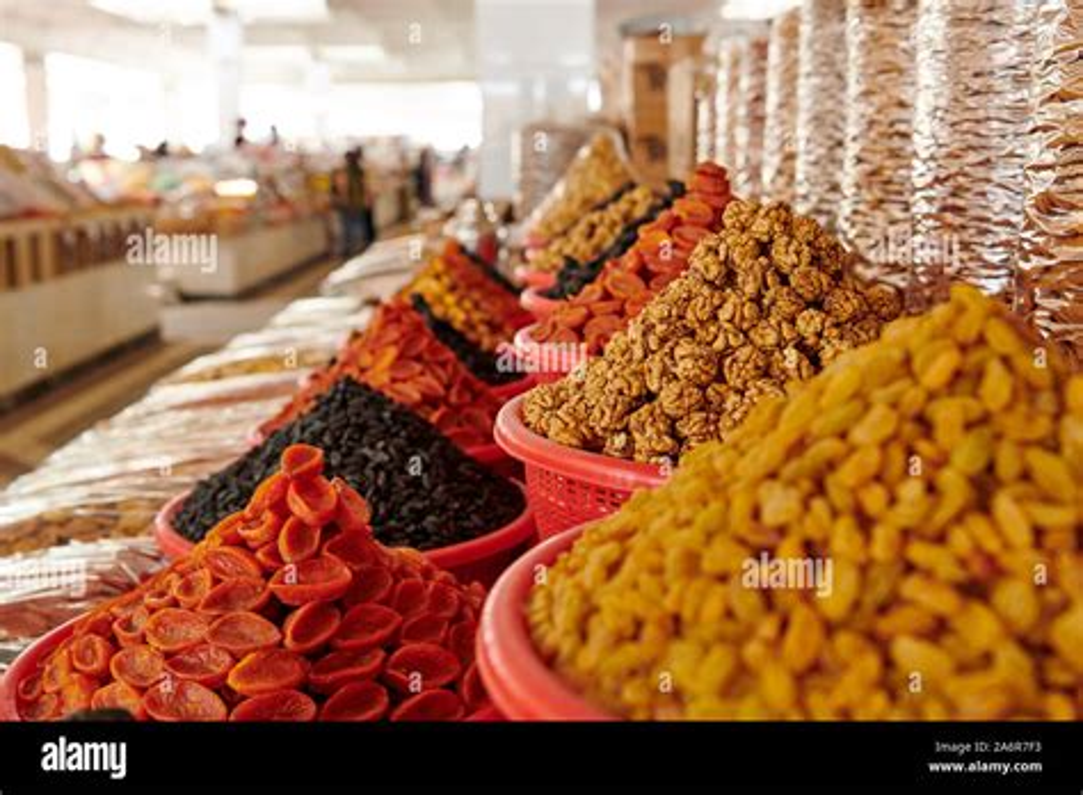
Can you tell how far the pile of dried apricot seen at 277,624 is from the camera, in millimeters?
about 995 mm
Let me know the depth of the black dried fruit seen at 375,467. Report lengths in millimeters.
about 1226 mm
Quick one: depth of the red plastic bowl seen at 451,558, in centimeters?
about 117.6 cm
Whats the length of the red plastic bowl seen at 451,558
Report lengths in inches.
about 9.5 in
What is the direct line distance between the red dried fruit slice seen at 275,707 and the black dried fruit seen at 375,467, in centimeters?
about 28.4 cm
